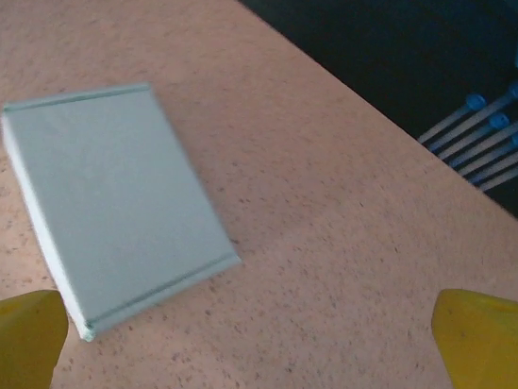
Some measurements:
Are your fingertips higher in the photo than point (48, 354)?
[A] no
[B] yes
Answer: B
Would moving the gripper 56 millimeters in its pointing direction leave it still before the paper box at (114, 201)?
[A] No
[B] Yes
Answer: B
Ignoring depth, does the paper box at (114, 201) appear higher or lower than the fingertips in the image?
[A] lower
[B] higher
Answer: B
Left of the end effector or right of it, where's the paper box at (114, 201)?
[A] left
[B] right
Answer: A
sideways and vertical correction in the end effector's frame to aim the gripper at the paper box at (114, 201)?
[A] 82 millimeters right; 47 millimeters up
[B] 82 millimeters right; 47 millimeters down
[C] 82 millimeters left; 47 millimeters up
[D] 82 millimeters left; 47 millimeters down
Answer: D
